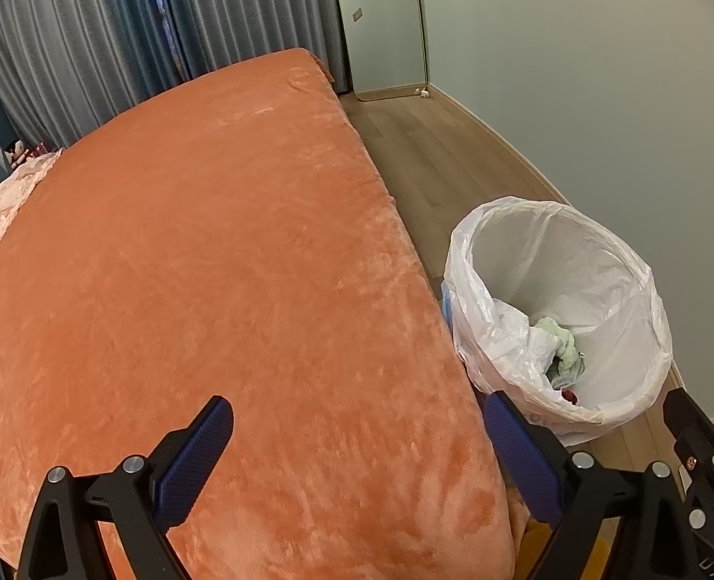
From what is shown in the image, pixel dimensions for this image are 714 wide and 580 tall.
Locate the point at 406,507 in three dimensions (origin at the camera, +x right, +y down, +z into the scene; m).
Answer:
(0.036, 0.156, 0.190)

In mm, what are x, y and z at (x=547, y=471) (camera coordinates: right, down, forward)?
(48, 45, 61)

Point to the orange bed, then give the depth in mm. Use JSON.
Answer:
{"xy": [199, 278], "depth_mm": 345}

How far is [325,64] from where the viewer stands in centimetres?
156.2

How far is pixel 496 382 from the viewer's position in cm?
22.1

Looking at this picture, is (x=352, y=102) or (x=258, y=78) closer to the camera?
(x=258, y=78)

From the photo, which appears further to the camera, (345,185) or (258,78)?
(258,78)

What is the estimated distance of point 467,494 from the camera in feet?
0.632

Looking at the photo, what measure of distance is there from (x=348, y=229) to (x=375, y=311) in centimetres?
11.5

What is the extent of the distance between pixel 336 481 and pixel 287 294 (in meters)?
0.182

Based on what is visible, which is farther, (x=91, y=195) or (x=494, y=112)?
(x=494, y=112)

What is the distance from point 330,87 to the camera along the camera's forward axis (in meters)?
0.744

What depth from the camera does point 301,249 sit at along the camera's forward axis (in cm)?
34.9

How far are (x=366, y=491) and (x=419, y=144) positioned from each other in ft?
4.783

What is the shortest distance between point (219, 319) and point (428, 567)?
0.968 feet

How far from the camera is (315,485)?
0.205 metres

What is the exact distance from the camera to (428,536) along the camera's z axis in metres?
0.175

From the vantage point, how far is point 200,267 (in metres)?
0.355
